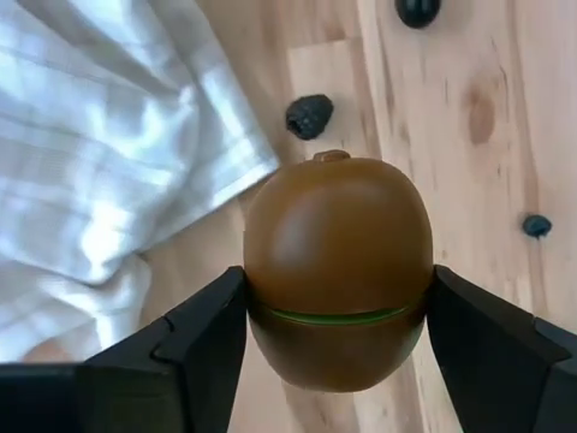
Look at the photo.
Between the brown kiwi @ [338, 267] and point [441, 184], which is at greater depth?
Answer:
When the brown kiwi @ [338, 267] and point [441, 184] are compared by camera distance, the farther is point [441, 184].
Between point [9, 126] and point [489, 63], which is at greater depth?
Answer:
When point [9, 126] and point [489, 63] are compared by camera distance, the farther is point [489, 63].
Between point [198, 338] and point [174, 193], which is at greater depth?
Answer:
When point [198, 338] and point [174, 193] are compared by camera distance, the farther is point [174, 193].
Between point [534, 134] and point [227, 343], which is at greater depth?
Answer:
When point [534, 134] and point [227, 343] are compared by camera distance, the farther is point [534, 134].
Say how far point [489, 63] is from the brown kiwi @ [338, 267].
Answer:
Measured point to point, point [489, 63] and the brown kiwi @ [338, 267] are 21cm apart.
